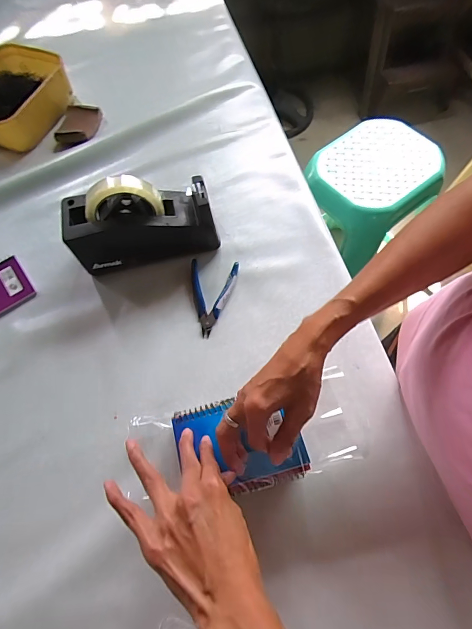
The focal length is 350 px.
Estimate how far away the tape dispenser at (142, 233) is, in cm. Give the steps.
Edge pixels: (62, 240), (211, 209)
Actual size parallel to the image plane ≈ 21.2 cm
Size in the image = √((211 - 62)² + (240 - 209)²) = 152 px
Depth = focal length × actual size / size in the image = 350 × 21.2 / 152 = 48.8 cm
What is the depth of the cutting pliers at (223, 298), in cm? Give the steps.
Edge pixels: (236, 262), (203, 337)
Actual size parallel to the image plane ≈ 11.7 cm
Size in the image = √((236 - 203)² + (337 - 262)²) = 82 px
Depth = focal length × actual size / size in the image = 350 × 11.7 / 82 = 49.9 cm
